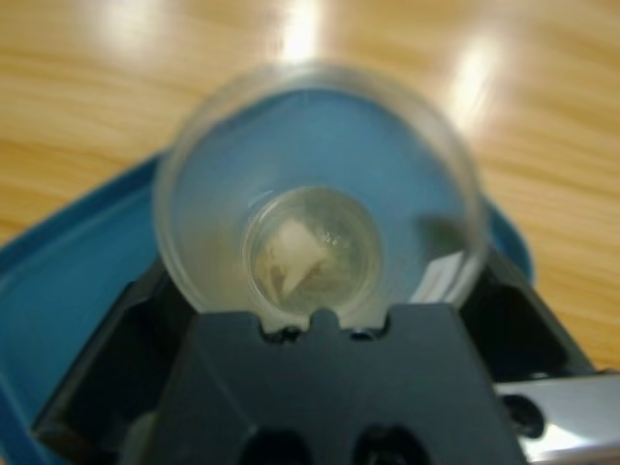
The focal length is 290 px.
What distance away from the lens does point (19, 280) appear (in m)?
0.129

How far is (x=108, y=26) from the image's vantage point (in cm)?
17.0

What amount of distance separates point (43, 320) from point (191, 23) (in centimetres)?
18.3

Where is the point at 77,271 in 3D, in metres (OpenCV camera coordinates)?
(-0.111, 0.010, 0.133)

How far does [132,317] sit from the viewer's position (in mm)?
77

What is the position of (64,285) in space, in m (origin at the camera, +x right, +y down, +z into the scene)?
(-0.116, 0.016, 0.131)

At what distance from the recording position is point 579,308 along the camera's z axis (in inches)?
5.89

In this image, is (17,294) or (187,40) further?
(187,40)

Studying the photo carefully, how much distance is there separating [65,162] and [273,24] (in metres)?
0.145

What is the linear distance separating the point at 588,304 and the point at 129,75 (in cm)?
28.3

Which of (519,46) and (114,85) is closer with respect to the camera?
(114,85)

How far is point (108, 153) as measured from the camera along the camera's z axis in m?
0.149

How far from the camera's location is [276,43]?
0.577 ft

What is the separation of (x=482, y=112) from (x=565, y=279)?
0.108 metres

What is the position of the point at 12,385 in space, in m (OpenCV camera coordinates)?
(-0.130, 0.057, 0.117)

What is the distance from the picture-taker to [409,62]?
181 millimetres

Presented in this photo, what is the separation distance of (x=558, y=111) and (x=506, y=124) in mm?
42

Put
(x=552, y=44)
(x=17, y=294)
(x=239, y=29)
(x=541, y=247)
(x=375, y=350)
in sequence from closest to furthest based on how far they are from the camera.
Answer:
(x=375, y=350) → (x=17, y=294) → (x=541, y=247) → (x=239, y=29) → (x=552, y=44)

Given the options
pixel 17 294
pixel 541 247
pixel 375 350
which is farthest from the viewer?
pixel 541 247

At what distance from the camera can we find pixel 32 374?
120 mm

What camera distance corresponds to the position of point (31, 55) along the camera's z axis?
0.161m

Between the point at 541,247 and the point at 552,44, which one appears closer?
the point at 541,247

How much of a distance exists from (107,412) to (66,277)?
99 millimetres
